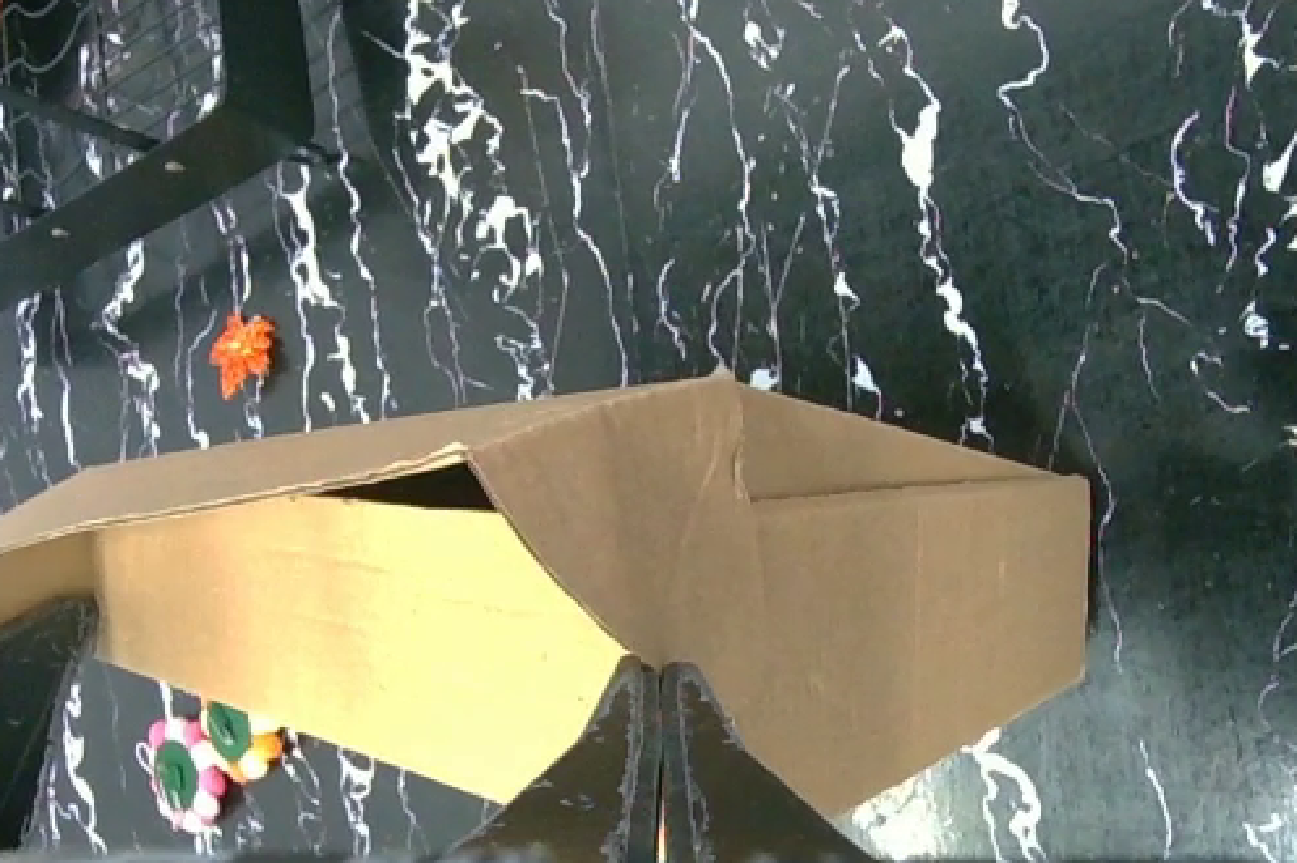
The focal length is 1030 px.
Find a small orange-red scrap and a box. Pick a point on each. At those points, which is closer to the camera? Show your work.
Small orange-red scrap: pixel (239, 351), depth ≈ 54.7 cm
Box: pixel (419, 589), depth ≈ 23.4 cm
Comparison: 23.4 < 54.7
Answer: box
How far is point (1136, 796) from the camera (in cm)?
33.5
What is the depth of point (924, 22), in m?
0.350
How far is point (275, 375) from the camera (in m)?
0.545
